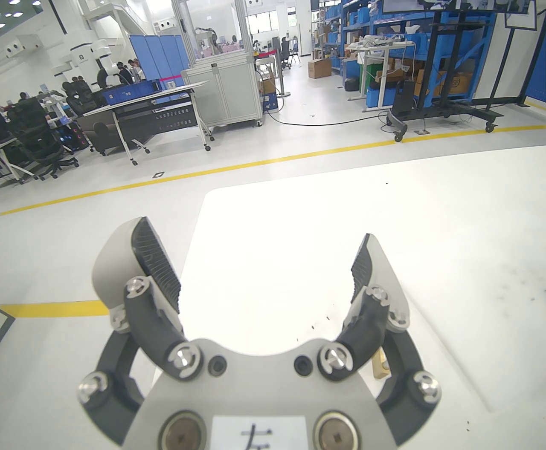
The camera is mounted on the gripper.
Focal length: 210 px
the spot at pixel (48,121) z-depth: 318.2 centimetres
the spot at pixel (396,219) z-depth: 35.8 centimetres
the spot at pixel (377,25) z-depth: 303.2 centimetres
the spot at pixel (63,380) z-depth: 90.2 centimetres
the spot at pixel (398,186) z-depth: 41.8 centimetres
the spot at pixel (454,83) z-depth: 218.6 centimetres
